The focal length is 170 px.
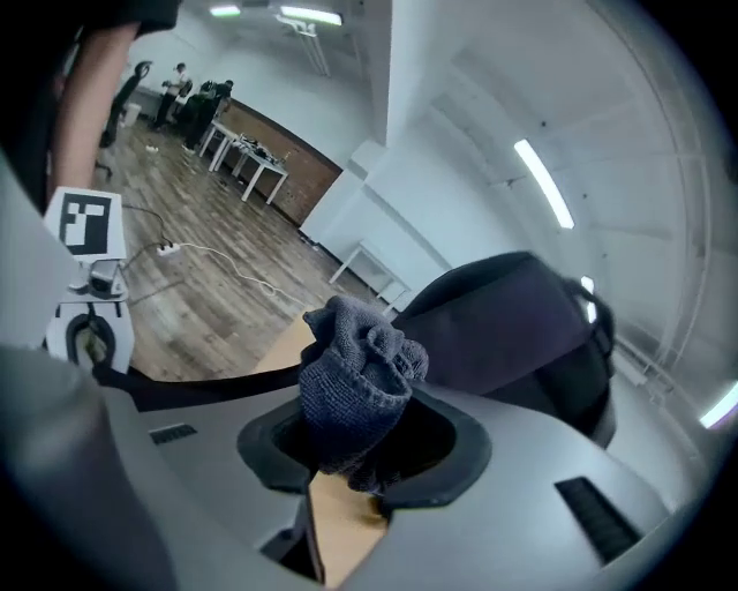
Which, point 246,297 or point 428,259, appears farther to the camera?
point 428,259

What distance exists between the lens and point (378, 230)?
3.052 meters

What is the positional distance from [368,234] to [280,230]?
5.001 ft

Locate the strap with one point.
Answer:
(195,388)

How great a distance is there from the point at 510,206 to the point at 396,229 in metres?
2.282

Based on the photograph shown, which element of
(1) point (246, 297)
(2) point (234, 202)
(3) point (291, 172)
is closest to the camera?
(1) point (246, 297)

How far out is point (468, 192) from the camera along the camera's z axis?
8.462ft

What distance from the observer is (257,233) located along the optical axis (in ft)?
6.768

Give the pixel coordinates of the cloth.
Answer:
(356,376)

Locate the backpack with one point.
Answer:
[507, 336]

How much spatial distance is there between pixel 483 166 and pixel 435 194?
1.042 meters

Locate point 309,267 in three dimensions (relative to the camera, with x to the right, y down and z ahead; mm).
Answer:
(-800, -368, 2441)

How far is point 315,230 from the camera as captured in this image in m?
3.050

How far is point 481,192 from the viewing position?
2.539 meters

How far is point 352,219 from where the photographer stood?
9.911 feet

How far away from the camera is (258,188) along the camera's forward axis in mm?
2892

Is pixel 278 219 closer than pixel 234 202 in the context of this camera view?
No

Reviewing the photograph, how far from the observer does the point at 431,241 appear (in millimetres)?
3012

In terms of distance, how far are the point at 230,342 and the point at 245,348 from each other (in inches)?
4.08

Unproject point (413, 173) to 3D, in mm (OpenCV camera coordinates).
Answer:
(824, -2030, 2587)
